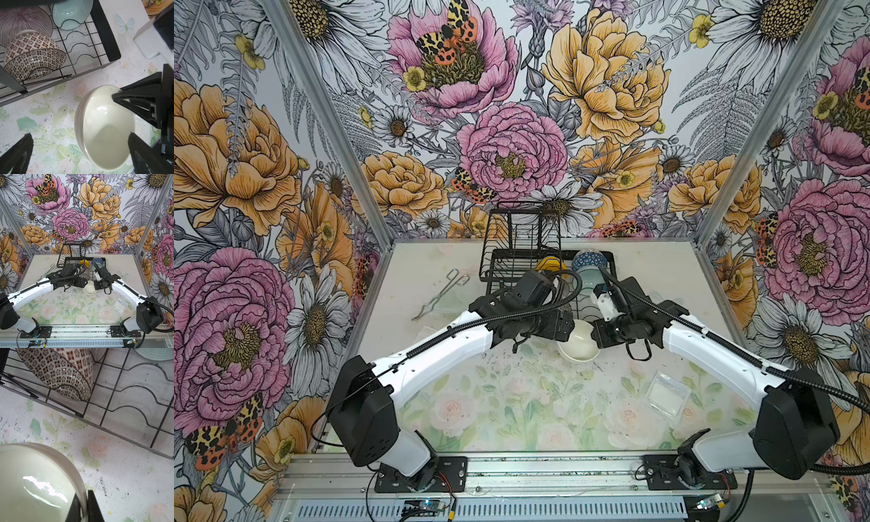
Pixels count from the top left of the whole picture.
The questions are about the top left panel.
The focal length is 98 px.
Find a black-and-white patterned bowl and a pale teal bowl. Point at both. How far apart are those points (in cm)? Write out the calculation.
Black-and-white patterned bowl: pixel (34, 57), depth ≈ 23.8 cm
Pale teal bowl: pixel (71, 13), depth ≈ 29.2 cm
Offset across the image ≈ 16.1 cm
Depth offset = 29.2 - 23.8 = 5.4 cm
Distance = √(offset across the image² + depth offset²) = √(16.1² + 5.4²) = 17.0 cm
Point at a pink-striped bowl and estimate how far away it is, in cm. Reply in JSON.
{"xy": [21, 22], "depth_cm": 22.8}
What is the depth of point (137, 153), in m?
0.084
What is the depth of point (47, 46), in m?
0.159
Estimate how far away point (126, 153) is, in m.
0.153
